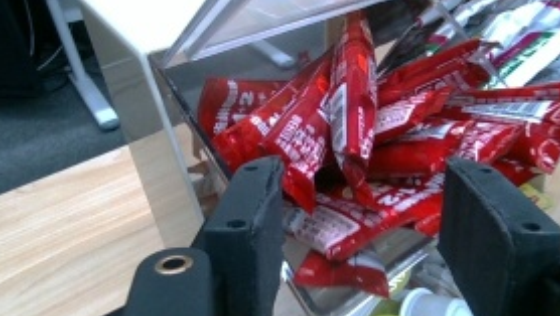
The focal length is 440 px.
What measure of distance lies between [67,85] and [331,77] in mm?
1891

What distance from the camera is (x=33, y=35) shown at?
1797mm

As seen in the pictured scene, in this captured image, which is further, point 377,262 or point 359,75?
point 359,75

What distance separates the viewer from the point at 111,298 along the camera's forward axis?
355 mm

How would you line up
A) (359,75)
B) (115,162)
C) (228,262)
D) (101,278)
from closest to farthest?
1. (228,262)
2. (359,75)
3. (101,278)
4. (115,162)

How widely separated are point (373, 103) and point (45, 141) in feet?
5.381

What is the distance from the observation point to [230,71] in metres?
0.159

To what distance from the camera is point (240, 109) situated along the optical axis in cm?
15.7

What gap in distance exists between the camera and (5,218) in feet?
1.389

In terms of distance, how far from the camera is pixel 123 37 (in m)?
0.139

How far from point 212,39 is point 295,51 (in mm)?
67

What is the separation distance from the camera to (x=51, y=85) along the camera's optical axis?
183.3 cm

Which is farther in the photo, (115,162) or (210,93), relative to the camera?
(115,162)

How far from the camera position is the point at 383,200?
0.132 m

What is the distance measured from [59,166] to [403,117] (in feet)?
5.004

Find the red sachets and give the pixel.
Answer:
(377,127)

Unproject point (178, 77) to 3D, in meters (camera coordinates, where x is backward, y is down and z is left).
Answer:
(-0.141, -0.025, 0.031)

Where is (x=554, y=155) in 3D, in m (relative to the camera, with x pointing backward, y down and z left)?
(-0.142, -0.001, -0.095)
